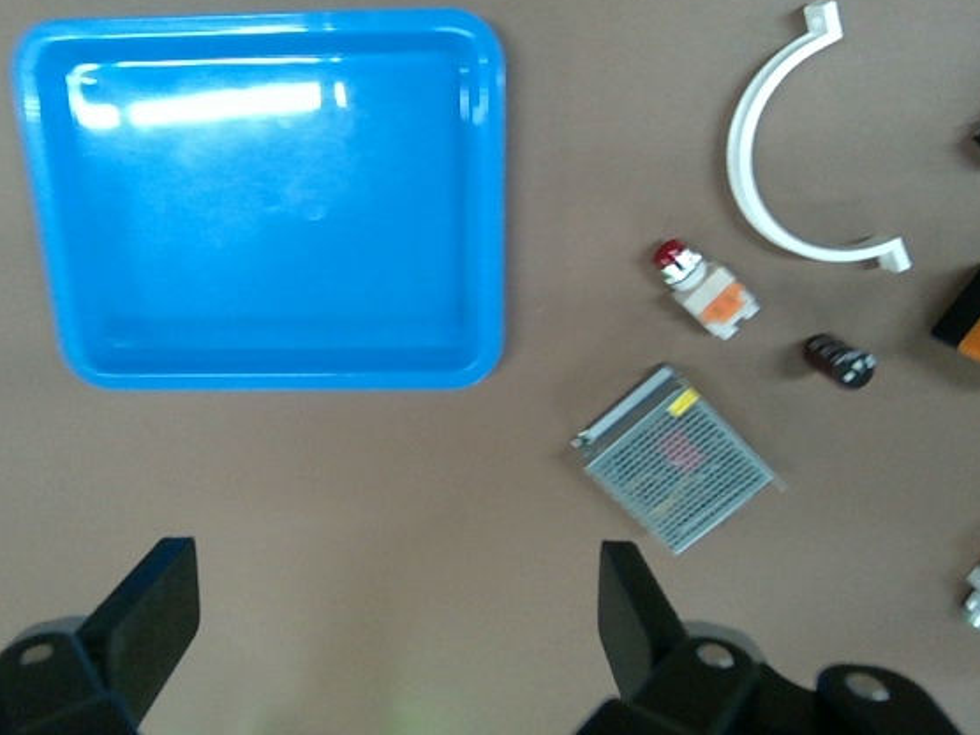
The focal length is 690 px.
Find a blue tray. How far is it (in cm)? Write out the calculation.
Location: (268, 189)
Edge pixels: (36, 199), (503, 199)
Size in the image = 503 - 36 = 467 px
Actual size ~ 33.4 cm
Depth = focal length * actual size / size in the image = 690 * 33.4 / 467 = 49.3 cm
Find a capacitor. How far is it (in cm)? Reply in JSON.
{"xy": [829, 355], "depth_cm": 49.4}
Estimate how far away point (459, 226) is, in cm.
50.6
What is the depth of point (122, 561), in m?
0.59
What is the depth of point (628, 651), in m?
0.13
